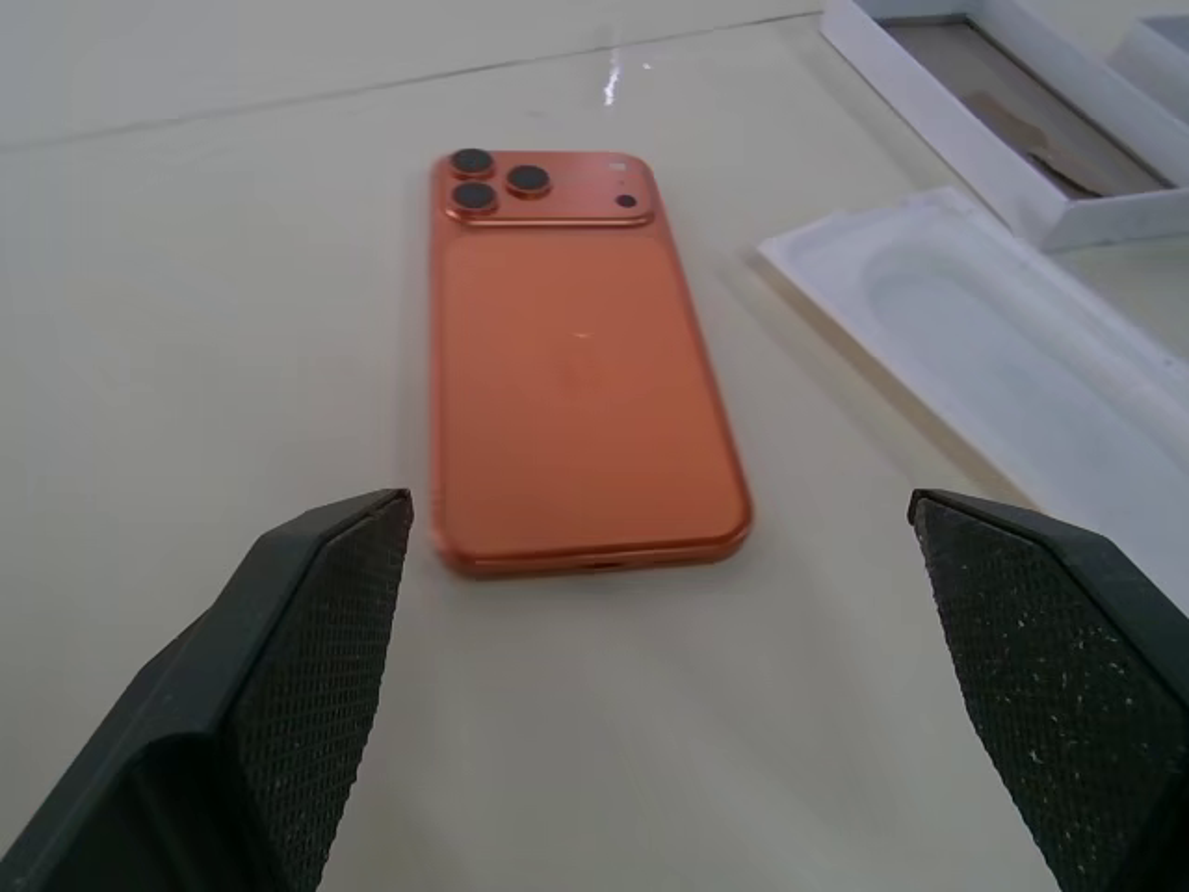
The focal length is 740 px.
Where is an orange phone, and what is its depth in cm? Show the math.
Location: (608, 381)
Edge pixels: (432, 363), (707, 355)
Size in pixels = √((707 − 432)² + (363 − 355)²) = 275 px
Real size ≈ 7.4 cm
Depth = focal length × real size ÷ size in pixels = 740 × 7.4 ÷ 275 = 19.9 cm
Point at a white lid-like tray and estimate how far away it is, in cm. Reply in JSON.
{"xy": [1067, 398], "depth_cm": 22.3}
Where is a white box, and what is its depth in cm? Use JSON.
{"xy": [1043, 214], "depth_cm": 27.0}
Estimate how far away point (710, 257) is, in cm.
24.4
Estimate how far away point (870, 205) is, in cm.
27.5
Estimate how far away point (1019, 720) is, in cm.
7.7
